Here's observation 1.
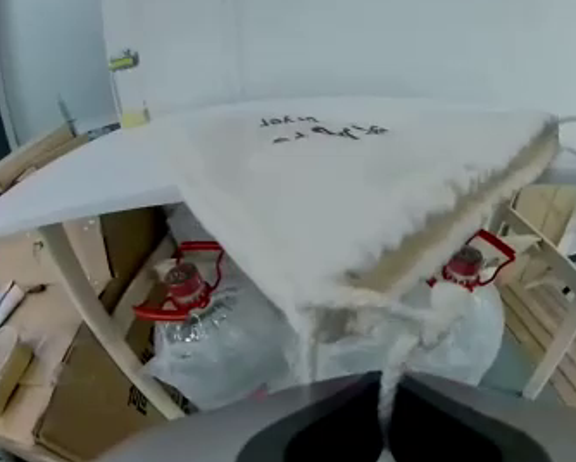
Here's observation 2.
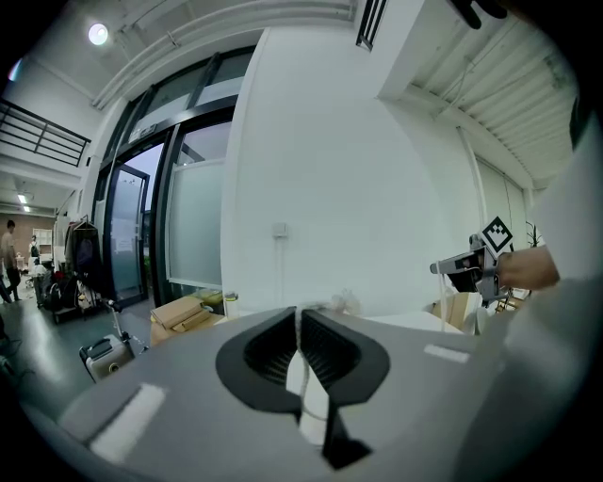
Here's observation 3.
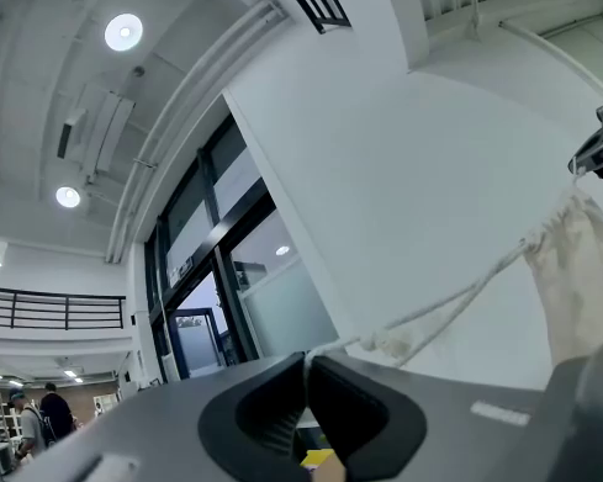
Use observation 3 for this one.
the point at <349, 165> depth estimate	37.1 inches
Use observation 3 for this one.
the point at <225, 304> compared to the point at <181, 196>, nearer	the point at <225, 304>
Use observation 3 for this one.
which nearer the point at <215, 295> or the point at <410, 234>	the point at <410, 234>
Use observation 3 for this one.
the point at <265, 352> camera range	54.4 inches
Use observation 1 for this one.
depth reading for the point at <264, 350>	22.8 inches
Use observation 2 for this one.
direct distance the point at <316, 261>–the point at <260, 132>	37.9 inches
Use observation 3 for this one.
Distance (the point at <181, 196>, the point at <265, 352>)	123.0 inches
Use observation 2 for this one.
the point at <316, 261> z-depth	32.6 inches
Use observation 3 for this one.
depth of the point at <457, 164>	25.8 inches
